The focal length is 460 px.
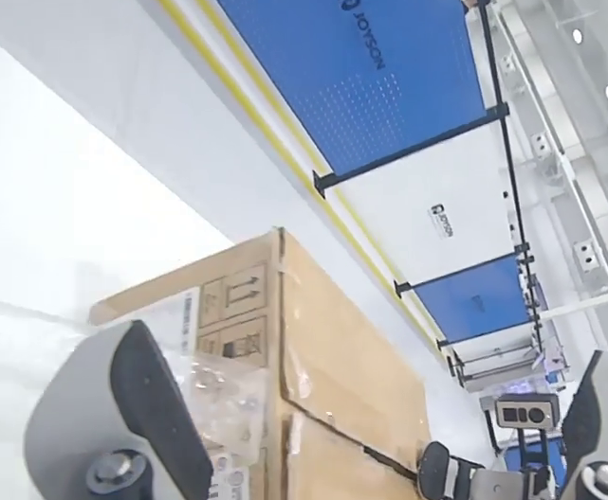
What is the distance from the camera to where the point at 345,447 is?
0.275 m

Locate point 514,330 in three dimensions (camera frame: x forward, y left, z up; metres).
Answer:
(4.790, -2.368, -0.883)

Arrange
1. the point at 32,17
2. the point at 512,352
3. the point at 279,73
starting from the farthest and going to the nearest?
the point at 512,352 → the point at 279,73 → the point at 32,17

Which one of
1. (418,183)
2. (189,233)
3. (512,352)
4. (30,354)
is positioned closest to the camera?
(30,354)

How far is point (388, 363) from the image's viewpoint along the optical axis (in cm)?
41.9

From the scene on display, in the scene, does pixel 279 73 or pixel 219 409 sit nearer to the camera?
pixel 219 409

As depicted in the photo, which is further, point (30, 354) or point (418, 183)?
point (418, 183)

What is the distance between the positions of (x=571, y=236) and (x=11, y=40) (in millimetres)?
8894

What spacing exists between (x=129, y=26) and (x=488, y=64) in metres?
1.638

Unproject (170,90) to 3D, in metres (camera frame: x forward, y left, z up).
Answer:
(1.798, 0.465, 0.555)

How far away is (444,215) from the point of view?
319.7 centimetres

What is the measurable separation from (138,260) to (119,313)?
88mm

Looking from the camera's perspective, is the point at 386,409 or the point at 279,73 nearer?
the point at 386,409

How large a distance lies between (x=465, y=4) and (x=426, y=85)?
1.262ft

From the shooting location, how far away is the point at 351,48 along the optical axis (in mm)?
2259

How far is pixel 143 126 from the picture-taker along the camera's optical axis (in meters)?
1.579

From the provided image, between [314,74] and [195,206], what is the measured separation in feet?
3.470

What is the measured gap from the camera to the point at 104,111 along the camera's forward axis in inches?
56.91

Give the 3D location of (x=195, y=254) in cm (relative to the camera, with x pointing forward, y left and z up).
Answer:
(50.4, 11.2, -0.6)

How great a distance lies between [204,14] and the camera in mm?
2187

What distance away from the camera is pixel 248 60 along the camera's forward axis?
7.695ft

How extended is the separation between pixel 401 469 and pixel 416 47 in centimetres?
225.1

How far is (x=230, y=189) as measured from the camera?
1958 millimetres
